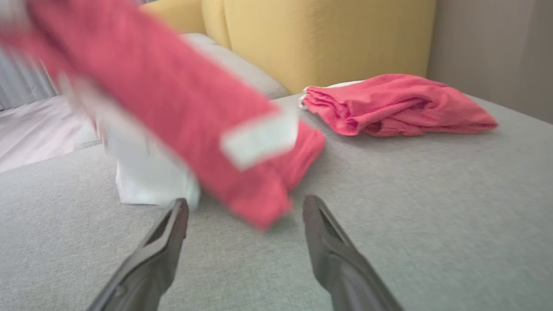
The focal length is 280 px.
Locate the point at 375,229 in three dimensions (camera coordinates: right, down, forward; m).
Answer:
(0.075, 0.056, 0.220)

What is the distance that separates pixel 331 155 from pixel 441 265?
0.469 ft

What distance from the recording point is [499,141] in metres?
0.31

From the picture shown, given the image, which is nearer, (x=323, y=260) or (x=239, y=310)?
(x=323, y=260)

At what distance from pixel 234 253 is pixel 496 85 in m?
0.63

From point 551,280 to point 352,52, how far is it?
553 millimetres

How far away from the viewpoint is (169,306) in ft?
0.57

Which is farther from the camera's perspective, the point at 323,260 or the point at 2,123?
the point at 2,123

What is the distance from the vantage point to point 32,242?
0.756 ft

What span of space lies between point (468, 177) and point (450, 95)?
0.09 metres

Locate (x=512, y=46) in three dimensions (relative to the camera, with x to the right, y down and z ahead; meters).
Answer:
(0.419, -0.193, 0.560)

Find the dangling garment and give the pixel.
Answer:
[160,86]

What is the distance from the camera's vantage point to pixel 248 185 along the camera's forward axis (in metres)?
0.22

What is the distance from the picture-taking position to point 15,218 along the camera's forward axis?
0.27 metres

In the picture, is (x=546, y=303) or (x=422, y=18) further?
(x=422, y=18)

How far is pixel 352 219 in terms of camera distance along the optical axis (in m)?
0.23

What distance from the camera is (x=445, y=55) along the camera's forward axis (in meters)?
0.69

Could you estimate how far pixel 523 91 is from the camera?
0.58 meters
